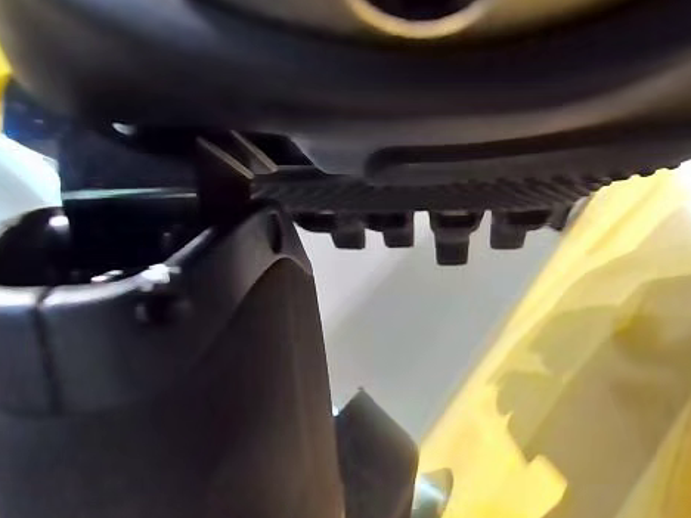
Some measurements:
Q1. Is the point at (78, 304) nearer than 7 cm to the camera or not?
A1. Yes

